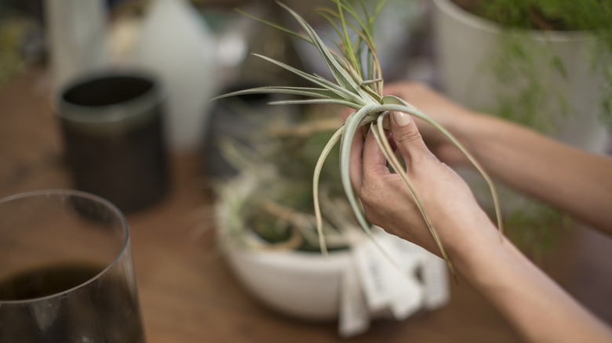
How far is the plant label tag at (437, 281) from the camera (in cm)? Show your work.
Endpoints: (429, 253), (434, 309)
Real size ≈ 5.3 cm
Size in pixels = sqrt((434 - 429)^2 + (309 - 253)^2) = 56 px
Focal length ≈ 580 px
Depth = focal length * real size / size in pixels = 580 * 5.3 / 56 = 54.9 cm
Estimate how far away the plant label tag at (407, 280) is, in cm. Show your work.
Endpoints: (395, 237), (398, 319)
Real size ≈ 7.4 cm
Size in pixels = sqrt((398 - 395)^2 + (319 - 237)^2) = 82 px
Depth = focal length * real size / size in pixels = 580 * 7.4 / 82 = 52.3 cm
